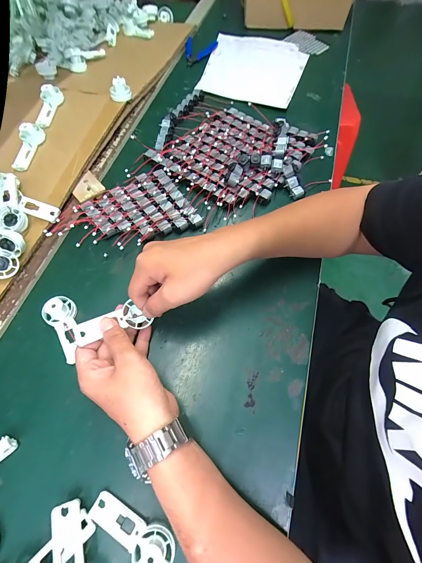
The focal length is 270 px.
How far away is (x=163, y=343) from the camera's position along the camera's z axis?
357 mm

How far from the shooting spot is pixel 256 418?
1.048ft

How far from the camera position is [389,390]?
0.265 metres

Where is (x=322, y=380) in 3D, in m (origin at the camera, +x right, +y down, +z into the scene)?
(0.173, 0.154, 0.415)

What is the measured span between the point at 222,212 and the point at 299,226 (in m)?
0.151

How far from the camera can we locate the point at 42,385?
0.327m

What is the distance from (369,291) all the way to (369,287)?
1.7cm

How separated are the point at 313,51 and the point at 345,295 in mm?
905

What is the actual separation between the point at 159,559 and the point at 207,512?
82 mm

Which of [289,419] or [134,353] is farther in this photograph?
[289,419]

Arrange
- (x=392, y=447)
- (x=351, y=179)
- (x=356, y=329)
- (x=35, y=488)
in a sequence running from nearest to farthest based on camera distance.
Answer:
(x=392, y=447) → (x=35, y=488) → (x=356, y=329) → (x=351, y=179)

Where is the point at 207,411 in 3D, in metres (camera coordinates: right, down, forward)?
(-0.005, 0.158, 0.324)

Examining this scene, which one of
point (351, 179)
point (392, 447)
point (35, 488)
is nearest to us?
point (392, 447)

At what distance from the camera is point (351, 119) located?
3.198 feet

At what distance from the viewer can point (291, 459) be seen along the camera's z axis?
302 millimetres

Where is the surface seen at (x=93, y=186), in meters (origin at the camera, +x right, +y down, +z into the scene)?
(-0.198, -0.160, 0.448)

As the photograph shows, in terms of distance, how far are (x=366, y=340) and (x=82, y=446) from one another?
421 mm

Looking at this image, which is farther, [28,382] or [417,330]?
[28,382]

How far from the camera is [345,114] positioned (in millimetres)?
953

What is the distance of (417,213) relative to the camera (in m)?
0.294

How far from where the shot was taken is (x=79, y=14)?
637mm

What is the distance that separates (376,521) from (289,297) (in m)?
0.246

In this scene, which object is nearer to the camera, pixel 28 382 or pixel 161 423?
pixel 161 423
